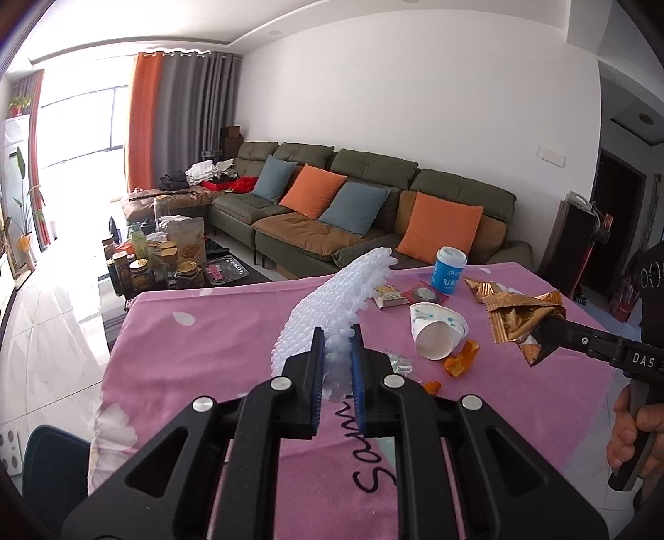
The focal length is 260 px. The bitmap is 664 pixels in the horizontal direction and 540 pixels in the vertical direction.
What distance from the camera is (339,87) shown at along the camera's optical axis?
1.95m

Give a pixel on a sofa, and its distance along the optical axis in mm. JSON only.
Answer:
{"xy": [389, 211], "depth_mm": 1626}

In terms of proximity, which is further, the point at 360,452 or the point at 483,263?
the point at 483,263

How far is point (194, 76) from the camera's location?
2.36m

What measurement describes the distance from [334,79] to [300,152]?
32.60 inches

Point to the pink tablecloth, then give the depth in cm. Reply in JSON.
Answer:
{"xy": [199, 352], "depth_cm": 25.2}

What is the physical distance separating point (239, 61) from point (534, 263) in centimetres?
440.3

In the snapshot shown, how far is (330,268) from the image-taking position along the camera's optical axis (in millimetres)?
1313

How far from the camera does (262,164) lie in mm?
2412

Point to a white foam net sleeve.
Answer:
(332,299)

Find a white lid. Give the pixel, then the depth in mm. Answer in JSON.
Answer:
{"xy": [452, 255], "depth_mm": 419}

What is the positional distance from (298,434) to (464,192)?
1.65 metres

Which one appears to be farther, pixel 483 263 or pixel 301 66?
pixel 301 66

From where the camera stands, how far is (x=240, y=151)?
2720 millimetres

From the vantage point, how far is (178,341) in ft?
0.84

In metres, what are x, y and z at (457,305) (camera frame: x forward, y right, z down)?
(0.409, 0.215, 0.067)

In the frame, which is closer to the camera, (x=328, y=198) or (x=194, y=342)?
(x=194, y=342)

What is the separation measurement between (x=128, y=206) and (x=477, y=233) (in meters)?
2.75

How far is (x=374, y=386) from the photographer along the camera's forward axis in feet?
0.24

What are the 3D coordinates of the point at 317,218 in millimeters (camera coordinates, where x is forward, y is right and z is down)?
(1816, -131, -358)

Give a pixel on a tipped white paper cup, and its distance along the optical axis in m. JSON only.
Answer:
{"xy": [435, 332], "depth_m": 0.282}

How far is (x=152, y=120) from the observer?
223.6 centimetres
